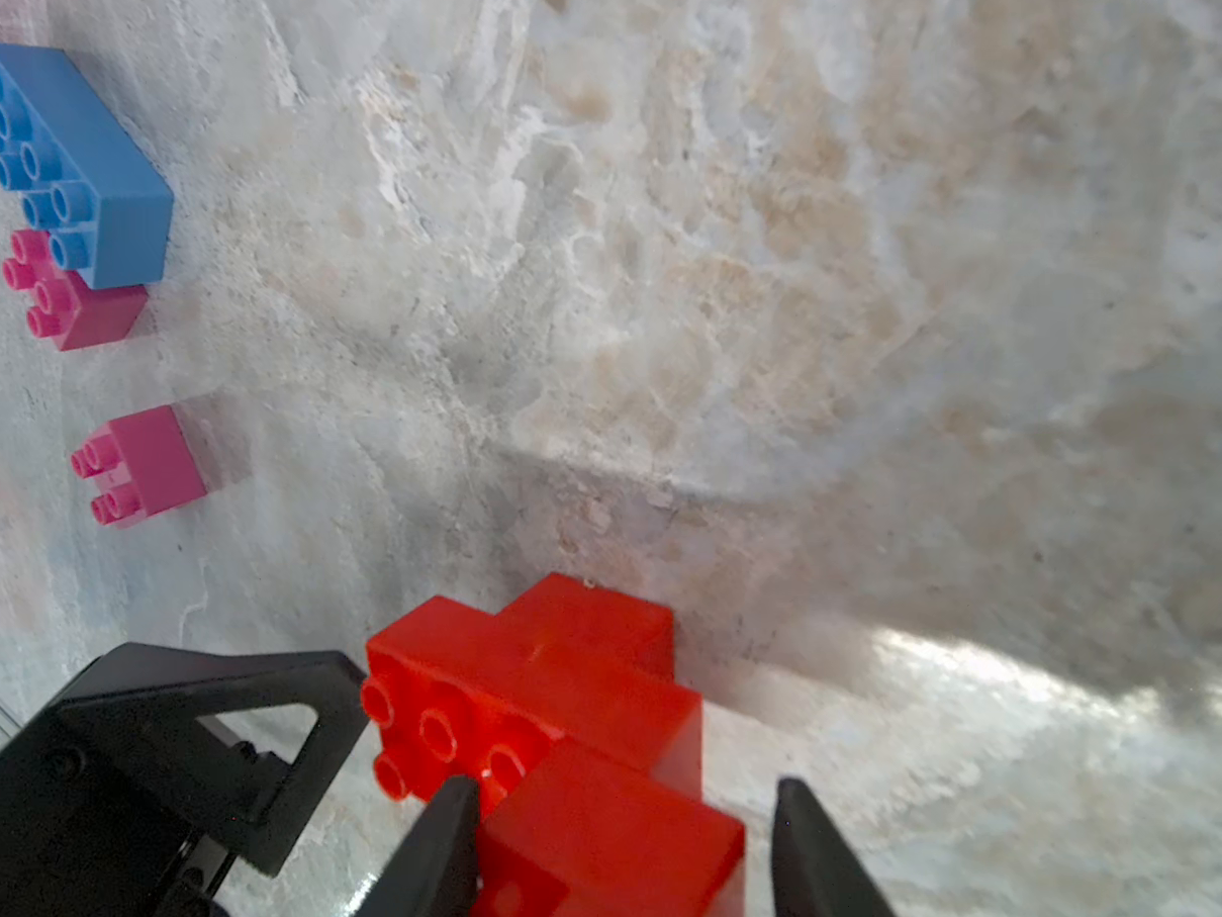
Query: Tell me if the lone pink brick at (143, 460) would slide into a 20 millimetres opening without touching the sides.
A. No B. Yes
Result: A. No
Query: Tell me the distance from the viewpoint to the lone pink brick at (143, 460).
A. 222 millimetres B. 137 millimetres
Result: A. 222 millimetres
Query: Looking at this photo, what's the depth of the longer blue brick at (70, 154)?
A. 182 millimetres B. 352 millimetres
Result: A. 182 millimetres
